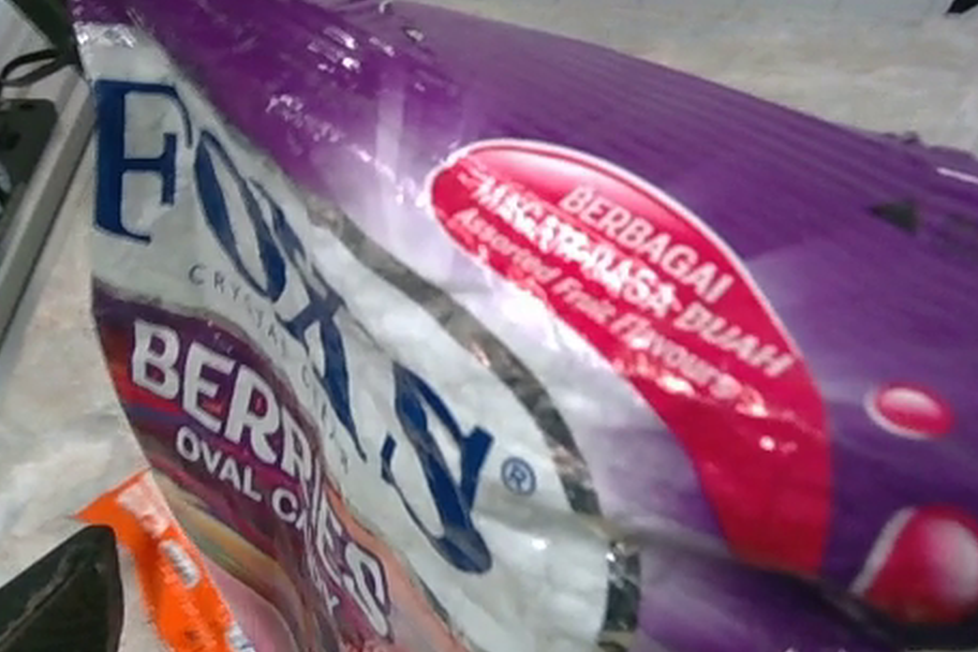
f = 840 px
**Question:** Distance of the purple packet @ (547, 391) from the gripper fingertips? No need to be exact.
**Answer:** 0.05m

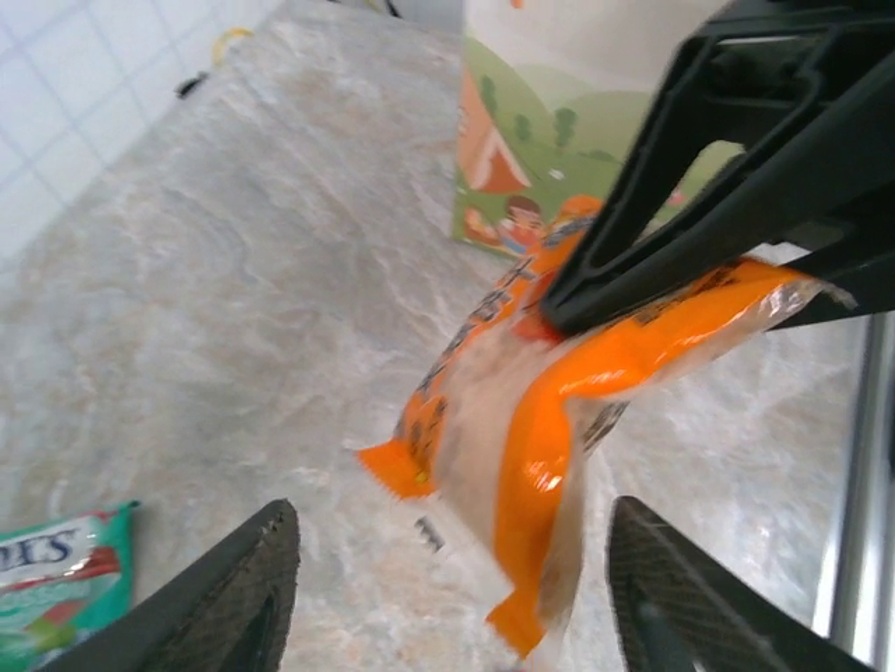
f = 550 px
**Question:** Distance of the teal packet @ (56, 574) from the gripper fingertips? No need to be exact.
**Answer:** 0.37m

